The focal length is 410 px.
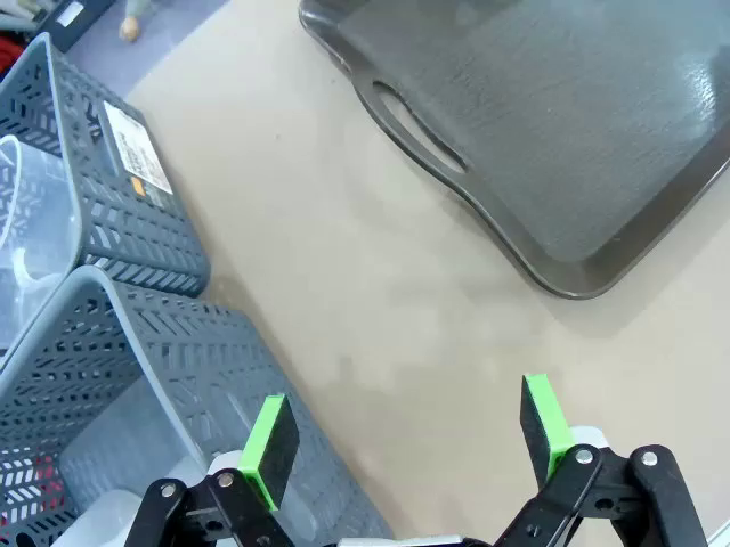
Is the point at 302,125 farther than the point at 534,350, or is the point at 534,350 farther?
the point at 302,125

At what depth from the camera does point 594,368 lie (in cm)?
21.8

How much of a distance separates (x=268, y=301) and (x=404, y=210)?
106mm

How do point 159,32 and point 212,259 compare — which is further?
point 159,32

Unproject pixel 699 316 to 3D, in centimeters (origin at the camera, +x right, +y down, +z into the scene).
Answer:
(21.1, 2.3, 20.3)

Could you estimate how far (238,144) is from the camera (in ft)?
0.938

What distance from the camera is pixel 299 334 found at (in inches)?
10.27

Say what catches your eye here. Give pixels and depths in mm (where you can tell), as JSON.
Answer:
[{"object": "clear beaker", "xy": [29, 210]}, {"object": "grey basket", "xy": [149, 228], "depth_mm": 222}]

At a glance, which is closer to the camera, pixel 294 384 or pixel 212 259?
pixel 294 384

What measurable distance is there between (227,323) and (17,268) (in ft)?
0.508

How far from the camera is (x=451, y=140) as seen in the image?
0.246 m

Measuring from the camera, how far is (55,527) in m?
0.251

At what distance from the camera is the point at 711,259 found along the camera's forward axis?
204mm

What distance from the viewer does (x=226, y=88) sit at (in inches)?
11.62

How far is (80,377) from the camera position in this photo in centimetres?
22.0

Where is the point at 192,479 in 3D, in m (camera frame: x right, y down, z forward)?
(-0.110, 0.125, 0.222)

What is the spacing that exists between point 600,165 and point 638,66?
92mm

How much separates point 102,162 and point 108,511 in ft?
0.847
